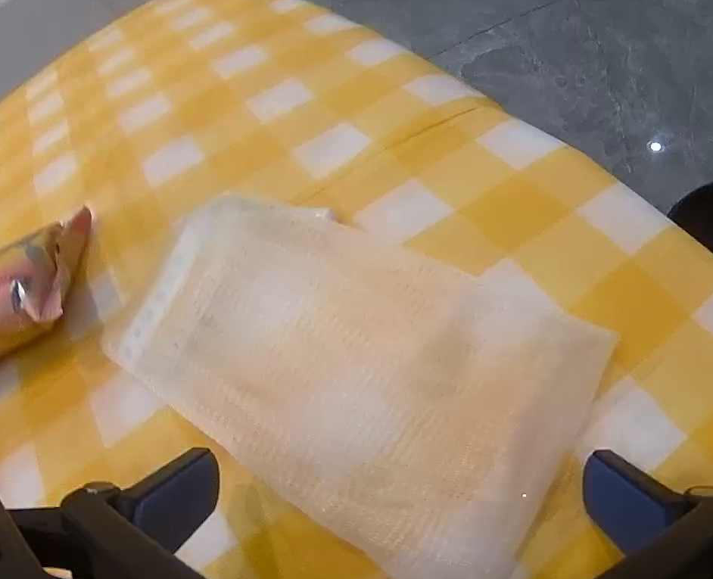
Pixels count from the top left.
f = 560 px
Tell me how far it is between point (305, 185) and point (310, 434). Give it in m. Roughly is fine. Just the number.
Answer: 0.10
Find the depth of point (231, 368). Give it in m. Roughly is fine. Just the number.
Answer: 0.17
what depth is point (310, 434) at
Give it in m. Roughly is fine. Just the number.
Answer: 0.16
